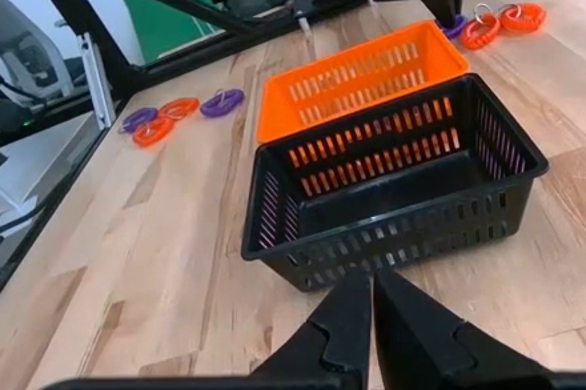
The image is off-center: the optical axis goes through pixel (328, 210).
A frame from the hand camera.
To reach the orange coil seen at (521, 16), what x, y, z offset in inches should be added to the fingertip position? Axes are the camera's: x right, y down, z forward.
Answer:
(7.1, -8.4, 12.7)
